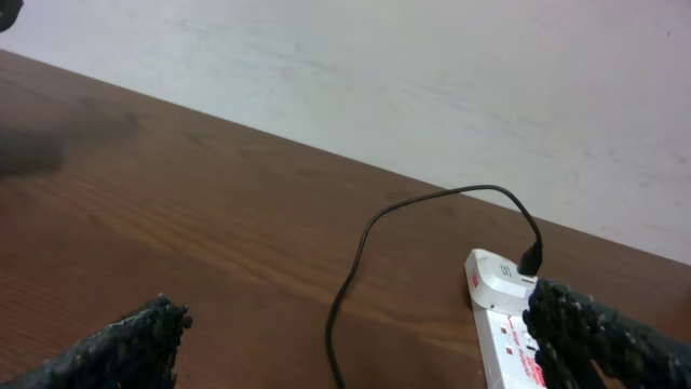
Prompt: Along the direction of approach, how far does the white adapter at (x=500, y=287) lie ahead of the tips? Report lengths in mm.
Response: 182 millimetres

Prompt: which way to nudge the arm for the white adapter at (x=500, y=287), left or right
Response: right

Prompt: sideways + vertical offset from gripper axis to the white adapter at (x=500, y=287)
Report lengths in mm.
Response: 142 millimetres right and 139 millimetres down

